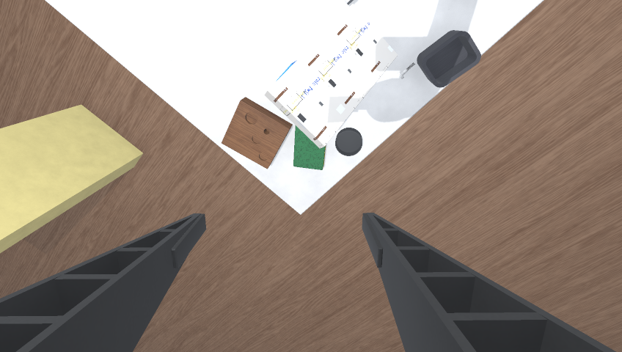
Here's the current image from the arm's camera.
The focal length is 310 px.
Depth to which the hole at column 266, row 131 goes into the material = 2.0cm
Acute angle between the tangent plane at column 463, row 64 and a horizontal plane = 88 degrees
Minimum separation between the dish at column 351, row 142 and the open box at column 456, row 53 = 16.0cm
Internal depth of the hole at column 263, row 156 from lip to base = 0.6cm
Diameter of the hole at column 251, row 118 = 2.6cm
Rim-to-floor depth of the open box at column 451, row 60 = 4.9cm
